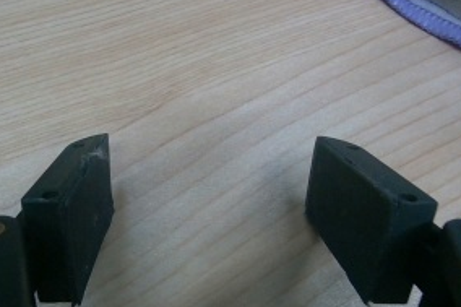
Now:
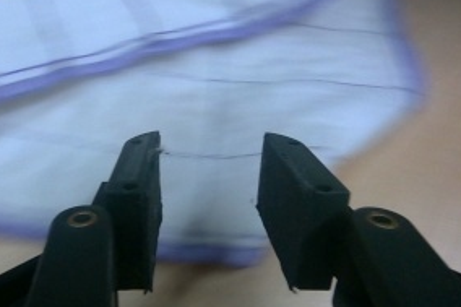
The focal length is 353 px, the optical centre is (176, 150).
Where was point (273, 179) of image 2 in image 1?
on the gripper
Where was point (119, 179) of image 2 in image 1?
on the gripper
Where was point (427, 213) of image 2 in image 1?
out of view
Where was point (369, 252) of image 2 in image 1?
on the gripper
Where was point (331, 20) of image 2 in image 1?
out of view
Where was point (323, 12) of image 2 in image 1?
out of view
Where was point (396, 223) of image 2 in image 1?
on the gripper
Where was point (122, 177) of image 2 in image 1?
on the gripper
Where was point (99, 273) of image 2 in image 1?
on the gripper
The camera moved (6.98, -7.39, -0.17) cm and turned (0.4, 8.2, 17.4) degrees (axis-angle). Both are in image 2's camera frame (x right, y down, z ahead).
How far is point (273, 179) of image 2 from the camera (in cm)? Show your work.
Same point in image 1: it moves with the camera, so can't triangulate
Estimated depth ≈ 9.2 cm
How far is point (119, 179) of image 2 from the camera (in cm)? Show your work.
Same point in image 1: it moves with the camera, so can't triangulate
Estimated depth ≈ 8.1 cm
